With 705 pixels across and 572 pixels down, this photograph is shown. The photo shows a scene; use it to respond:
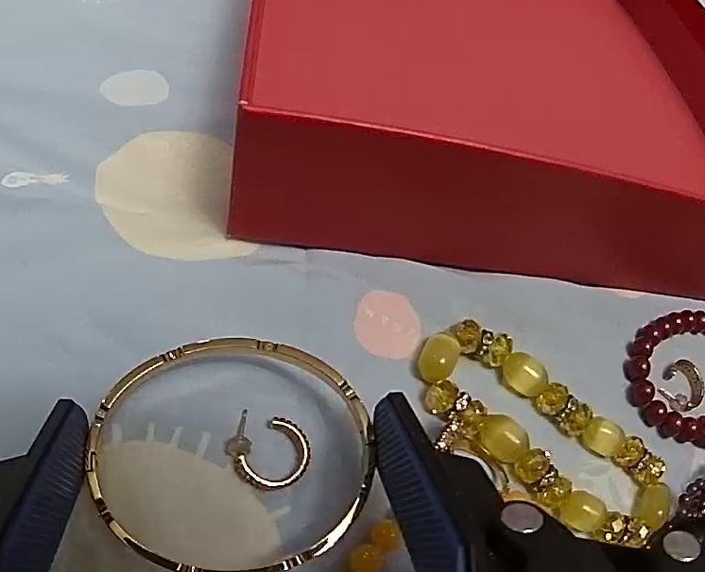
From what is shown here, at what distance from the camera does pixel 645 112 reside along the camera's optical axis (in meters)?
0.259

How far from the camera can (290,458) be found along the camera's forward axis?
133 millimetres

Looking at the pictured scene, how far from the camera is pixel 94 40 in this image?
0.638 ft

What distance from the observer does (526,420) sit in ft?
0.505

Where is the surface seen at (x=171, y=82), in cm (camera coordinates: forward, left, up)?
(19.0, 6.2, 7.2)

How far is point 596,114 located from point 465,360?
0.152m

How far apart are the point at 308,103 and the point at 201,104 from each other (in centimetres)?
3.7

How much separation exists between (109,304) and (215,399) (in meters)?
0.038

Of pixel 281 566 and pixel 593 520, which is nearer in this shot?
pixel 281 566

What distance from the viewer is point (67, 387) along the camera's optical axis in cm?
12.6

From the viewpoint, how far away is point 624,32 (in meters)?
0.307

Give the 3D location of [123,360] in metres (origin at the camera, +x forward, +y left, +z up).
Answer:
(0.134, 0.055, -0.019)

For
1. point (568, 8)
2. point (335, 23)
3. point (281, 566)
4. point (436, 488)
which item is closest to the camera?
point (436, 488)

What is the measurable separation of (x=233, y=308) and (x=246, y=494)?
0.049 metres

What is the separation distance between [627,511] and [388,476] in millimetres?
87

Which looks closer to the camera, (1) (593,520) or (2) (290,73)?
(1) (593,520)

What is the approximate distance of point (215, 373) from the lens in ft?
0.455

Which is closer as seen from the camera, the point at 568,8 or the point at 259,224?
the point at 259,224

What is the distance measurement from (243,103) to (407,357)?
0.254 feet

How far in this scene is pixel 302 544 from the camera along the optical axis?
0.123 meters

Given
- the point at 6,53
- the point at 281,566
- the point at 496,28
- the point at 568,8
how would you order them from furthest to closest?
the point at 568,8 → the point at 496,28 → the point at 6,53 → the point at 281,566

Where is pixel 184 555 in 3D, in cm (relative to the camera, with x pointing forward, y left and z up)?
(11.4, 3.4, -6.0)

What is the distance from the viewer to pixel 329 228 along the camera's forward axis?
156mm
